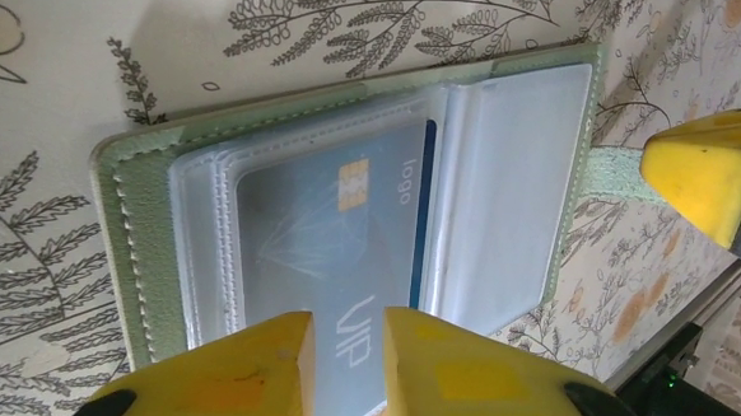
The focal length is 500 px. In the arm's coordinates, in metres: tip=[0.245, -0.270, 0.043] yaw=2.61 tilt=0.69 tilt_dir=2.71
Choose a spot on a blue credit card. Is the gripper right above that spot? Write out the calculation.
Blue credit card: at (329, 215)
Spot straight below the gripper: (293, 285)
Error right in the picture ≈ 0.009 m
Error up in the picture ≈ 0.014 m
Picture right, in the arm's axes = (cos(yaw), sin(yaw)) = (cos(2.61), sin(2.61)) = (-0.862, 0.507)
Picture up, in the arm's axes = (-sin(yaw), cos(yaw)) = (-0.507, -0.862)
Move = error right × picture right + error up × picture up = 0.009 × (-0.862, 0.507) + 0.014 × (-0.507, -0.862) = (-0.015, -0.008) m
Target = tip + move = (0.245, -0.270) + (-0.015, -0.008) = (0.230, -0.278) m
Distance to move = √((-0.015)² + (-0.008)²) = 0.017 m
Lined up (within 0.02 m)? 0.017 < 0.02, so yes
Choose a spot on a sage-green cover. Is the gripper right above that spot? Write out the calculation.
Sage-green cover: at (134, 160)
Spot straight below the gripper: (293, 285)
Error right in the picture ≈ -0.026 m
Error up in the picture ≈ 0.035 m
Picture right, in the arm's axes = (cos(yaw), sin(yaw)) = (cos(2.61), sin(2.61)) = (-0.862, 0.507)
Picture up, in the arm's axes = (-sin(yaw), cos(yaw)) = (-0.507, -0.862)
Move = error right × picture right + error up × picture up = -0.026 × (-0.862, 0.507) + 0.035 × (-0.507, -0.862) = (0.005, -0.043) m
Target = tip + move = (0.245, -0.270) + (0.005, -0.043) = (0.250, -0.313) m
Distance to move = √(0.005² + (-0.043)²) = 0.043 m
Lined up (within 0.02 m)? 0.043 ≥ 0.02, so no
